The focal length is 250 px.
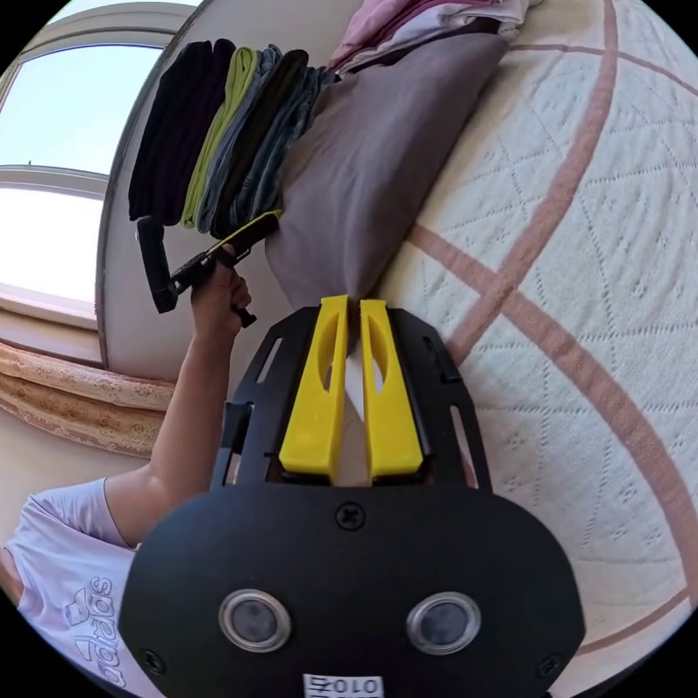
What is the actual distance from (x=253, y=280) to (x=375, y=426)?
3.007ft

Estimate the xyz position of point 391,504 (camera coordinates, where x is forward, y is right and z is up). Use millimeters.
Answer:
(49, 9, -35)

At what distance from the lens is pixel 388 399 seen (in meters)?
0.077

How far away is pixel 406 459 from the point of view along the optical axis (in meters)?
0.063

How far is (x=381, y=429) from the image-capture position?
2.75 inches

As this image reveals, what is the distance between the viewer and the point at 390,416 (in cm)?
7.3

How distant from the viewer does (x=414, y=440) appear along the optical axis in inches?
2.63

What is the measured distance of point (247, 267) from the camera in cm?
81.6

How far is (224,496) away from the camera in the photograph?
49mm

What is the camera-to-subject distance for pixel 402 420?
0.072 metres

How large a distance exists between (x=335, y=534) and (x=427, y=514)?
0.021 metres

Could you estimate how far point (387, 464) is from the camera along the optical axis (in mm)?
62

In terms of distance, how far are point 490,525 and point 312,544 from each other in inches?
1.58

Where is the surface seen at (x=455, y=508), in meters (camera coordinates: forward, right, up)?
(0.047, 0.024, -0.037)

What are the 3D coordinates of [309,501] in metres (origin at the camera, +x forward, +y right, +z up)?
(0.050, -0.009, -0.035)
